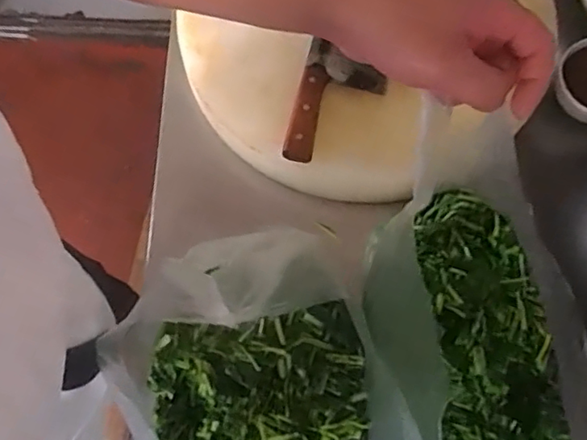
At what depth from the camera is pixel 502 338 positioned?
0.544m

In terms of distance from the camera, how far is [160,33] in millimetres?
1730

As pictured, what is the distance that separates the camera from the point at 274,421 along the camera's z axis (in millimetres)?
542

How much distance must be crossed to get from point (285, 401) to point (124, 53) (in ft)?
4.714

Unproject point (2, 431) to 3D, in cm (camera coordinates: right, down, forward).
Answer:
(-16.6, 12.1, 31.7)

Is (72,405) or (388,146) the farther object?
(388,146)

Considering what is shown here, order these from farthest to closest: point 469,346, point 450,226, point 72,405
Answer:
point 450,226 → point 469,346 → point 72,405

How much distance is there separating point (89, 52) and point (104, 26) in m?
0.111

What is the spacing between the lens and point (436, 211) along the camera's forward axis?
615 millimetres

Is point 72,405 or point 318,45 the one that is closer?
point 72,405

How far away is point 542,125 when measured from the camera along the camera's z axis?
2.552 ft

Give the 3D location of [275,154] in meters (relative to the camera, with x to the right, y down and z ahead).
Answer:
(-0.021, -0.075, 0.640)

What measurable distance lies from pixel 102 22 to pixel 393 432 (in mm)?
1626

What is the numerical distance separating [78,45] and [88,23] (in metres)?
0.090

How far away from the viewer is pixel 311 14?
0.359m

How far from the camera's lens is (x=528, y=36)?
341 mm

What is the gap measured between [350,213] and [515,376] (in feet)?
0.870

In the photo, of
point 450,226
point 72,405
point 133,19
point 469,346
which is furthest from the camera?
point 133,19

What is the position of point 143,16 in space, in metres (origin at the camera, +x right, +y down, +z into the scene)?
(-0.464, -0.632, 1.732)

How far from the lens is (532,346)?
0.559 metres

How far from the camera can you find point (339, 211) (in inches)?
27.84

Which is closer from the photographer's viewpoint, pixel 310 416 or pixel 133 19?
pixel 310 416

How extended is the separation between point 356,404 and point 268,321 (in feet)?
0.405
